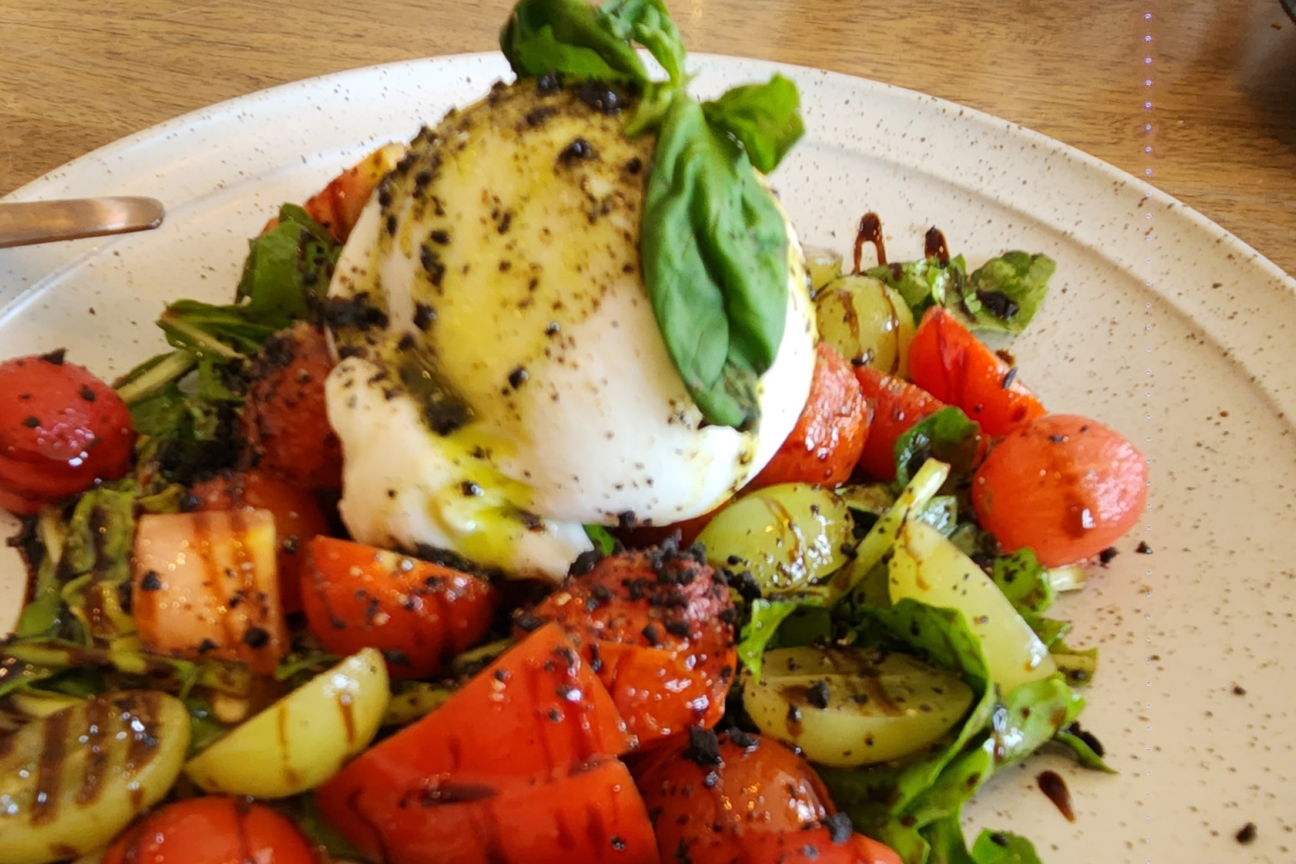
Please compute the straight-line distance between the green basil sprig at pixel (x=686, y=188) and the green tomato wedge at pixel (x=69, y=780). [cm]
11.5 cm
Depth to the torn burrata cheese, please. [cm]
18.9 cm
Length of the straight line joining the torn burrata cheese at pixel (x=525, y=346) and pixel (x=32, y=412)? [cm]
8.4 cm
Pixel (x=1245, y=849) closer than 8 cm to the lens?
No
From the camera, how far is the green basil sprig? [cm]
17.5 cm
